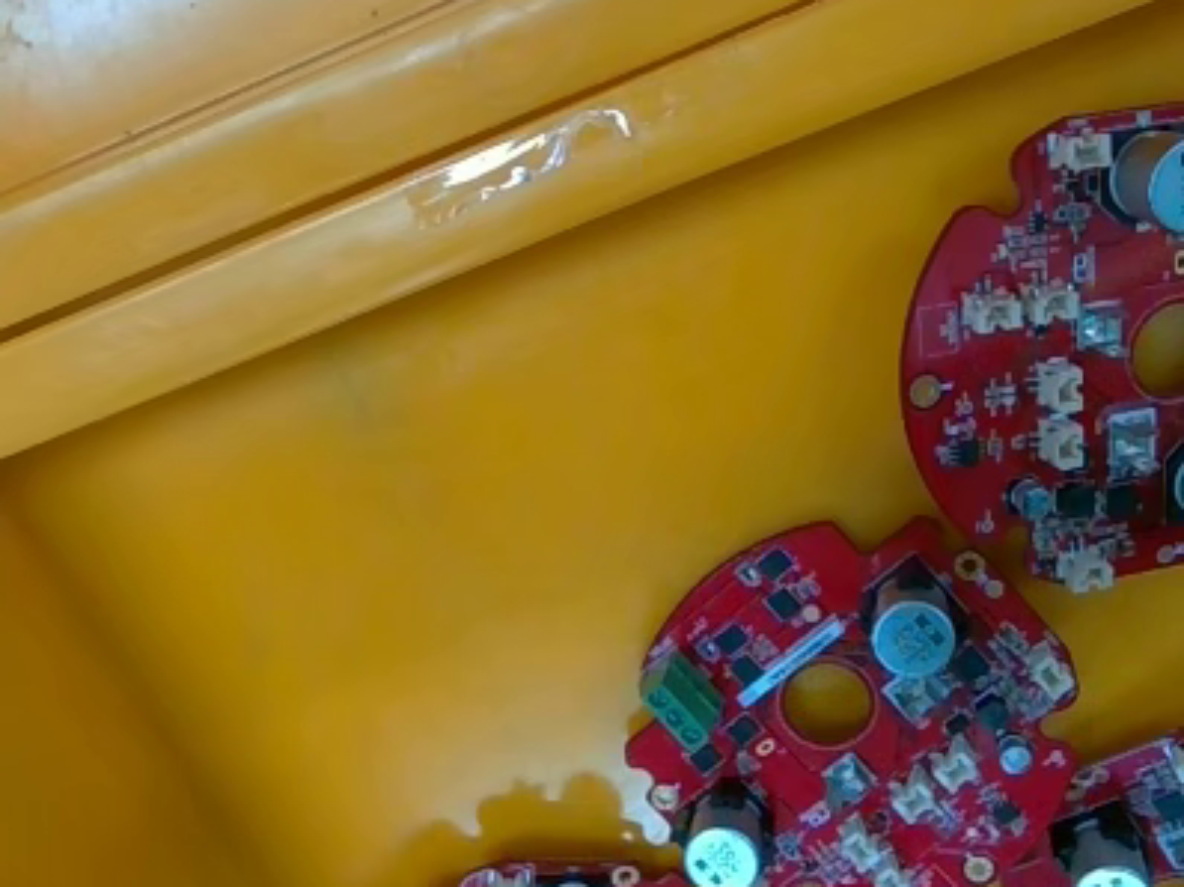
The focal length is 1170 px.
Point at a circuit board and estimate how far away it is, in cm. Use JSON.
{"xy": [938, 787], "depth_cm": 24.6}
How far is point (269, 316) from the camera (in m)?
0.16
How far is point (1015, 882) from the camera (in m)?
0.27
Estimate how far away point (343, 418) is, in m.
0.23
